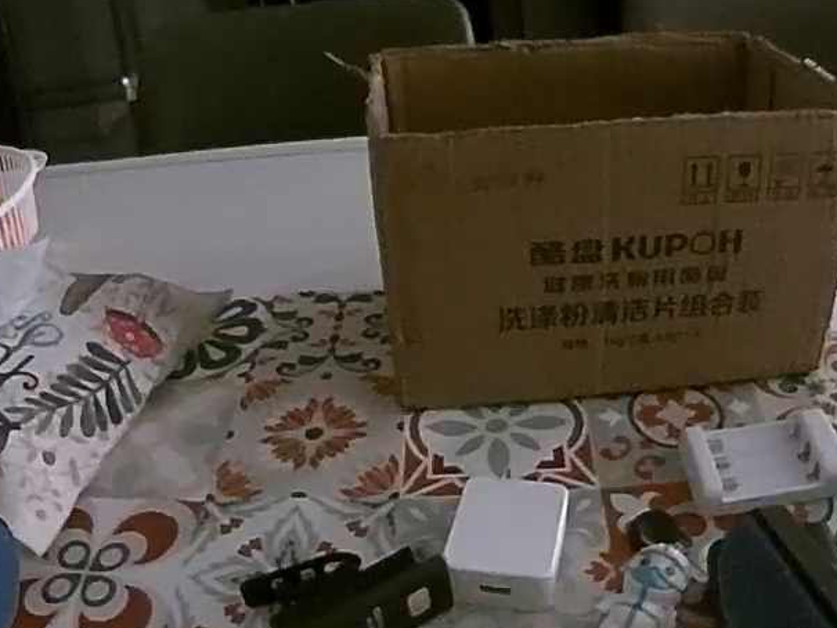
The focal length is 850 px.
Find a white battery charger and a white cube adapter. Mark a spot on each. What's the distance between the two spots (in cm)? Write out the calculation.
White battery charger: at (765, 465), depth ≈ 35.0 cm
White cube adapter: at (508, 548), depth ≈ 31.5 cm
Difference in the image plane ≈ 12.8 cm
Depth difference = 35.0 - 31.5 = 3.5 cm
Total distance = sqrt(difference in the image plane^2 + depth difference^2) = sqrt(12.8^2 + 3.5^2) = 13.3 cm
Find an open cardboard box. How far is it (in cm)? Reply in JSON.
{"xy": [612, 231], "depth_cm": 36.5}
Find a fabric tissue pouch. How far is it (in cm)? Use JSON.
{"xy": [32, 383], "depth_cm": 38.4}
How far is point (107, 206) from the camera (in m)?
0.724
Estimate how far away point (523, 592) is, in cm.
30.6
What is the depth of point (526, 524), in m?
0.325
